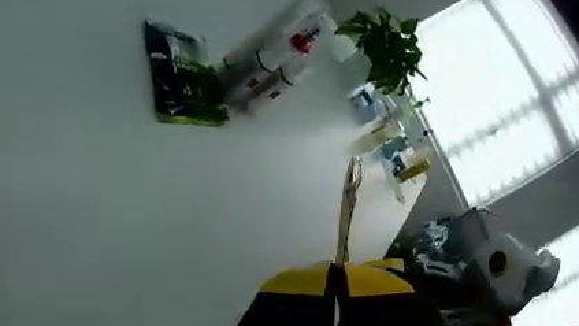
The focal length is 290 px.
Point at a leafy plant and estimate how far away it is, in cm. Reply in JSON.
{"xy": [386, 47], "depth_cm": 110.1}
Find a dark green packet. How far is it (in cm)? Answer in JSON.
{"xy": [181, 73], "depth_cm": 31.7}
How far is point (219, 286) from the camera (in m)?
0.229
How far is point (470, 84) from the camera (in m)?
2.331
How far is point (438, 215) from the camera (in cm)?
234.9
